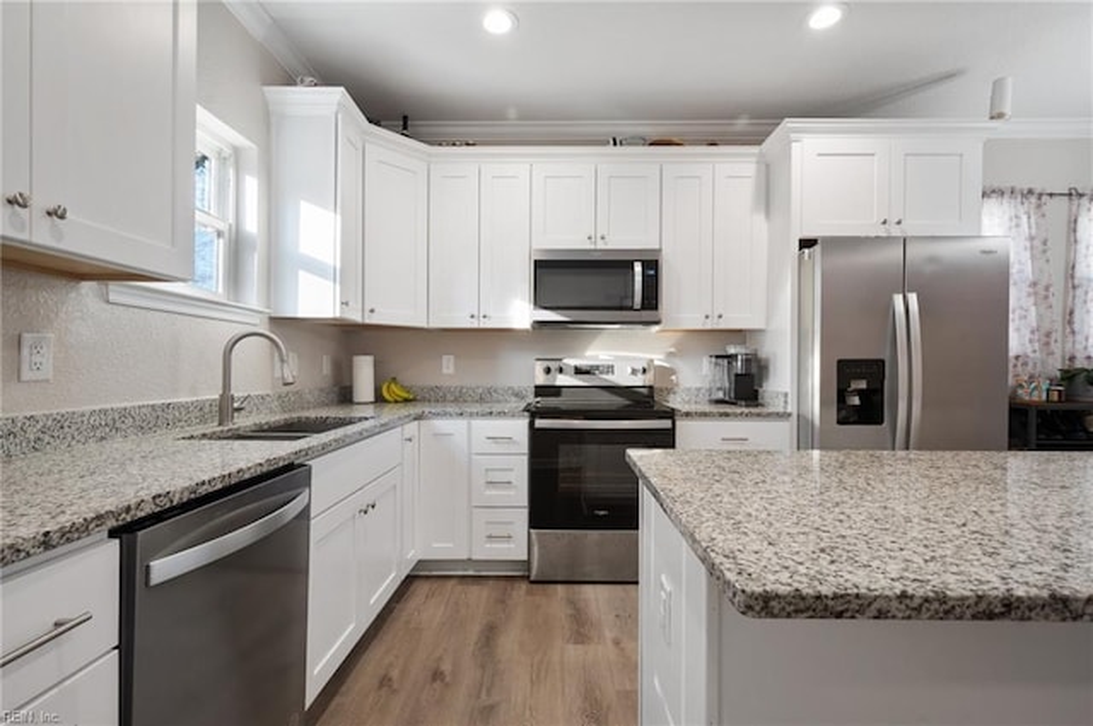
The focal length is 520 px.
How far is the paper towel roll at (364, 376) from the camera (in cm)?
302.3
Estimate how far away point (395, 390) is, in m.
3.137
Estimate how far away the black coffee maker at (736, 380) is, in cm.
298.2
